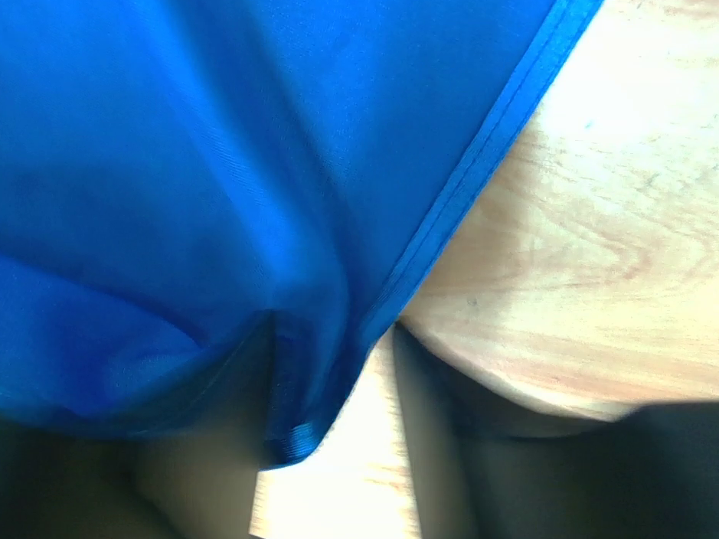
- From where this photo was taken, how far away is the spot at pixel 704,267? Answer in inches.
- 4.9 in.
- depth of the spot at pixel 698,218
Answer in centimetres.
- 12.0 cm.
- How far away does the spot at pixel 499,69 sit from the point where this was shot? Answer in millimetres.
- 110 mm.
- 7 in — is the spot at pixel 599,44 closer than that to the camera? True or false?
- True.
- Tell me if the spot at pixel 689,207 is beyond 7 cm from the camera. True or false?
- True.
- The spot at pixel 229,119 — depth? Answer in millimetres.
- 125 mm.
